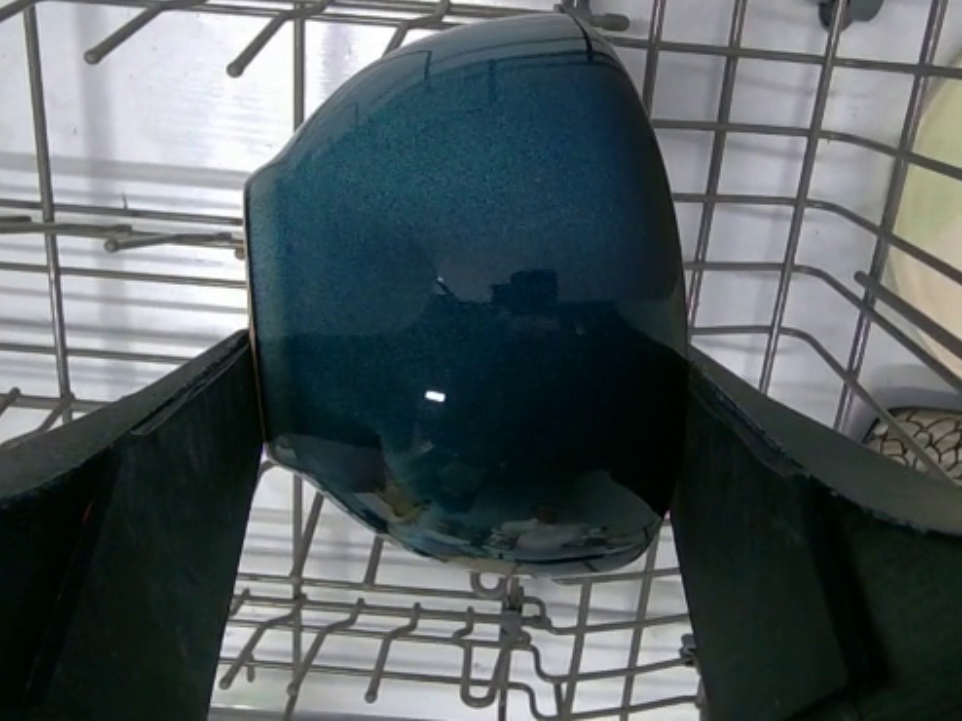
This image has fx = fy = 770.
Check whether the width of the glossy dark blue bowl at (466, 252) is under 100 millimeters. yep
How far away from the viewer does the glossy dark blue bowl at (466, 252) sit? About 11.5 centimeters from the camera.
